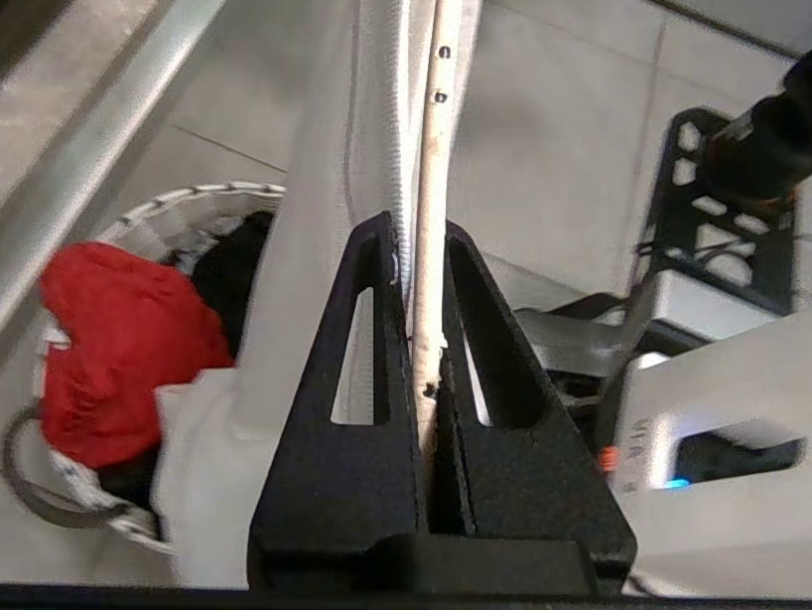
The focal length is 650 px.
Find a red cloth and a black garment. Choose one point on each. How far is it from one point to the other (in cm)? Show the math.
Red cloth: at (140, 325), depth ≈ 60.4 cm
Black garment: at (224, 270), depth ≈ 70.1 cm
Gap in the image plane ≈ 7.8 cm
Depth gap = 70.1 - 60.4 = 9.7 cm
Total distance = sqrt(gap in the image plane^2 + depth gap^2) = sqrt(7.8^2 + 9.7^2) = 12.4 cm
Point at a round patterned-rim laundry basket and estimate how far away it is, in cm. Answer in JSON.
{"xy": [172, 228], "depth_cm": 75.2}
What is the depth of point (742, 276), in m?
0.68
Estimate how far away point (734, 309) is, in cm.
60.8
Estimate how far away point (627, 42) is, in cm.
148.5
